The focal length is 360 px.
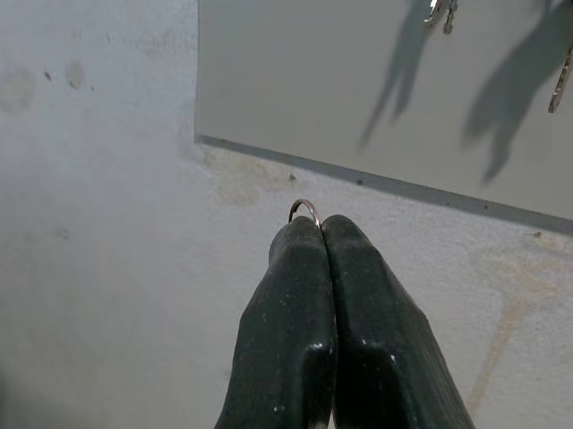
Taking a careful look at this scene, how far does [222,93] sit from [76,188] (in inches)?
8.76

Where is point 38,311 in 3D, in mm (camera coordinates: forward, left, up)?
(511, 359, -147)

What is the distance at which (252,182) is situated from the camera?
0.971ft

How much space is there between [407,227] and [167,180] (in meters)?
0.215

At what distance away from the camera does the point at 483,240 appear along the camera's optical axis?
23.5 cm

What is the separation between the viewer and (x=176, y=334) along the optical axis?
0.400 meters

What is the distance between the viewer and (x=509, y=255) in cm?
23.2

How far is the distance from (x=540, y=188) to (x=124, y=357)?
0.483 metres

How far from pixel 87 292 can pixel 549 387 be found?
1.565ft

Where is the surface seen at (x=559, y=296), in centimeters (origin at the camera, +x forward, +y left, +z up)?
(22.8, -17.2, -5.5)

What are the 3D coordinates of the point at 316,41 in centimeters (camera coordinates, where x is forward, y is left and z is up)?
(23.6, -1.8, 11.1)

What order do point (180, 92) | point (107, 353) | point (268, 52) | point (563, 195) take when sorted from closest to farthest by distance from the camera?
point (563, 195) < point (268, 52) < point (180, 92) < point (107, 353)

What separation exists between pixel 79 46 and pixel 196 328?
11.69 inches

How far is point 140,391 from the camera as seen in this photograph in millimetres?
469

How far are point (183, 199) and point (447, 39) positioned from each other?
0.244 meters

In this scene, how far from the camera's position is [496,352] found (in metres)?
0.256

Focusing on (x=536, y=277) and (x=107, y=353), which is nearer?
(x=536, y=277)

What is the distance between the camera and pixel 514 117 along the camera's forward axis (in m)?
0.204

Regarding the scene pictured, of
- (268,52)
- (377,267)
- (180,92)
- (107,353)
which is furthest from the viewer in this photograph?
(107,353)

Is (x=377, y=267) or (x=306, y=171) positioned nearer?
(x=377, y=267)

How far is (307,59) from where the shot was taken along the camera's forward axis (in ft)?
0.794

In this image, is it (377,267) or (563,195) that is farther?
(563,195)

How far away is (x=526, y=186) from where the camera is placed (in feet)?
0.700
